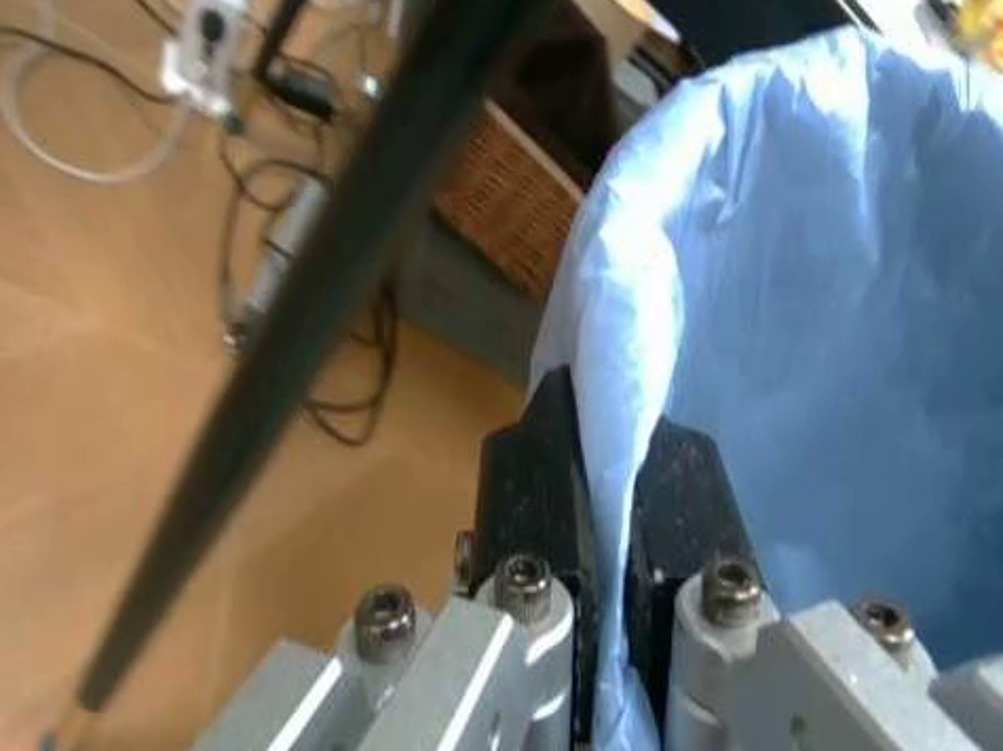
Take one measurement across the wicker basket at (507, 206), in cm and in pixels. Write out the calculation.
True size: about 17.2 cm
Endpoints: (474, 244), (549, 161)
Apparent size = sqrt((549 - 474)^2 + (244 - 161)^2) = 112 px
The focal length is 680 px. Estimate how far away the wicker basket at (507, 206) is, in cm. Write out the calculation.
Depth = focal length * true size / apparent size = 680 * 17.2 / 112 = 104.4 cm
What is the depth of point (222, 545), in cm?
80.9
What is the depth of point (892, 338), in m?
0.193
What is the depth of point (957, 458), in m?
0.206
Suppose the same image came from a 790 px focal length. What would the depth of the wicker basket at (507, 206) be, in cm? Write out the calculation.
Depth = focal length * true size / apparent size = 790 * 17.2 / 112 = 121.3 cm
